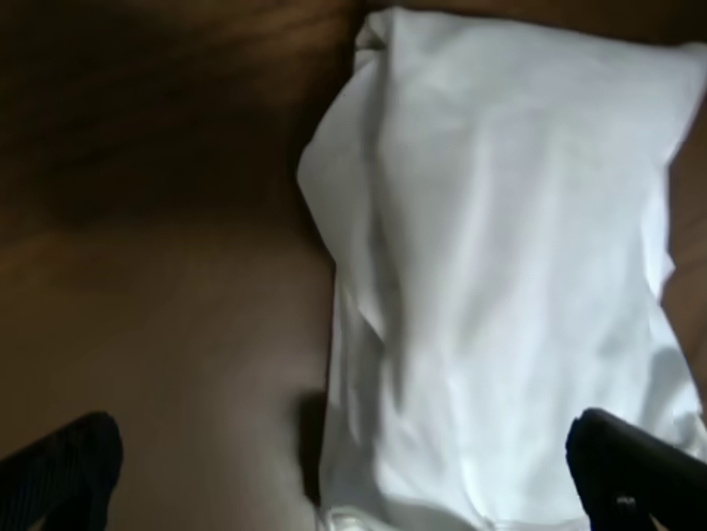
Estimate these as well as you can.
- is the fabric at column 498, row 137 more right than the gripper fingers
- yes
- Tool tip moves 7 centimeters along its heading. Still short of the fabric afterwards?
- yes
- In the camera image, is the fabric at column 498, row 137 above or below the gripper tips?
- above
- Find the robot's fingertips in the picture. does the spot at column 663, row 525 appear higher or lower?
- lower
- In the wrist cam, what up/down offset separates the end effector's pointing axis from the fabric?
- 3.7 centimeters up
